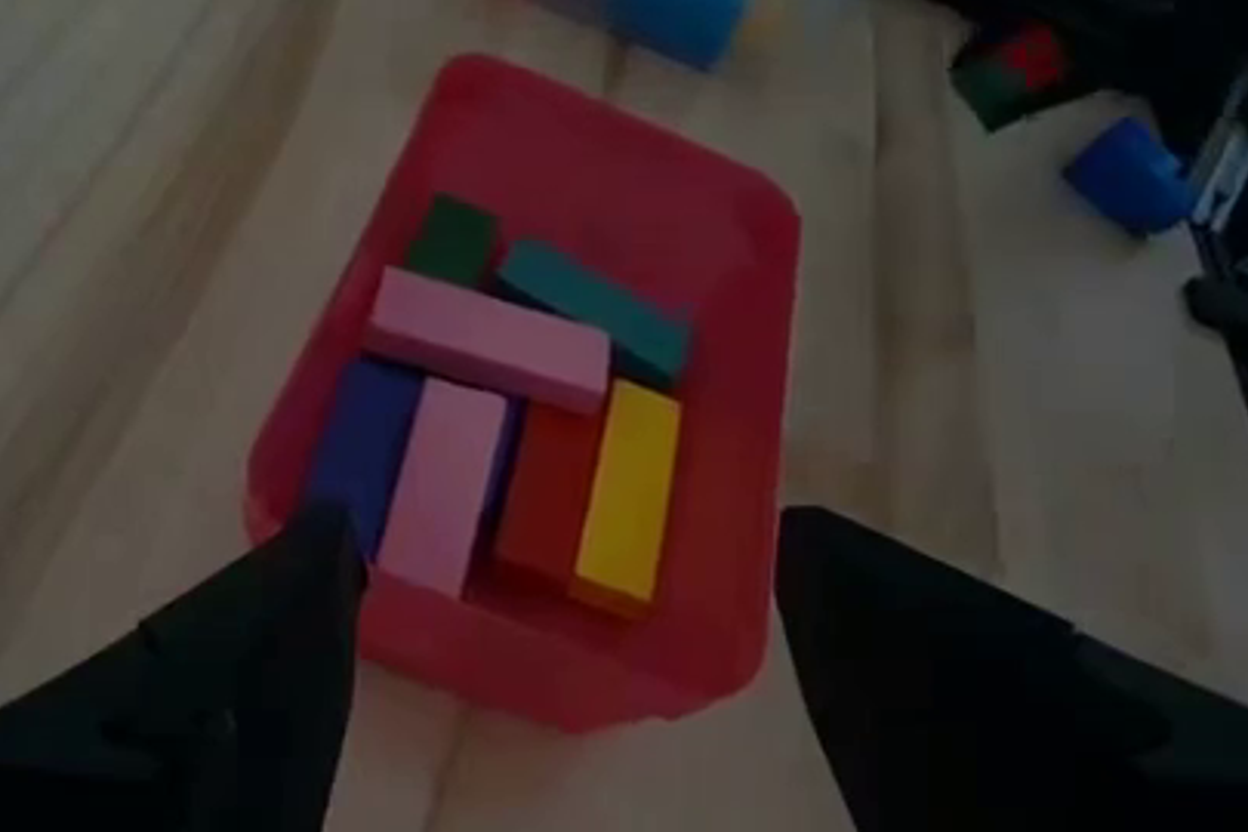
> How long is the small blue block at <1123, 174>, measured along its longest visible side in inches? Leave out the unit.
2.3
> The red block at <540, 519> — how wide is it in reality in inches? Leave out the unit.
0.9
> Please tell me whether the small blue block at <1123, 174> or the red block at <540, 519> is farther from the camera.
small blue block
> Length of the straight line joining the small blue block at <1123, 174> and the red block at <540, 519> in inches? Leave out the unit.
15.7
